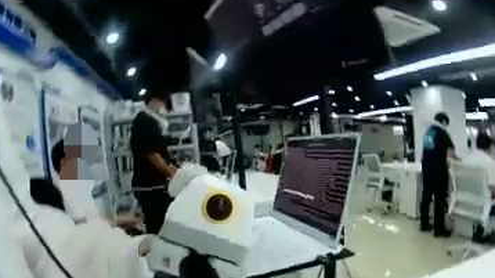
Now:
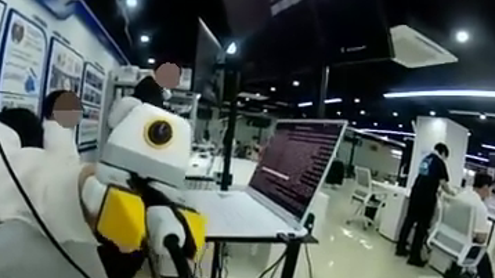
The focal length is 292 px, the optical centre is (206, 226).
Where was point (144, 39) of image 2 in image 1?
[132, 72]
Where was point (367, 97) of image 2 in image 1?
[358, 82]
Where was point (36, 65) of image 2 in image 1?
[32, 122]
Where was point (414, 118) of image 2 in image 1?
[407, 91]
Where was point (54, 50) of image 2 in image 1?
[47, 103]
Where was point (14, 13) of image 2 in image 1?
[0, 73]
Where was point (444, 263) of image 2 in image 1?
[469, 228]
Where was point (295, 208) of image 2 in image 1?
[327, 227]
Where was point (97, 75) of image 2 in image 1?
[93, 117]
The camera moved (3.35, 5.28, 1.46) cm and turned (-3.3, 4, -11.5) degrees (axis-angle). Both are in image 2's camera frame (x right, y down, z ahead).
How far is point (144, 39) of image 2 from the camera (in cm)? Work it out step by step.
Match in image 1: (132, 72)
Lens distortion: too large to triangulate
Depth by eye ≈ 379.2 cm
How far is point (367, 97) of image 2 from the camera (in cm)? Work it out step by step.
Match in image 1: (358, 82)
Lens distortion: too large to triangulate
Depth by eye ≈ 458.9 cm
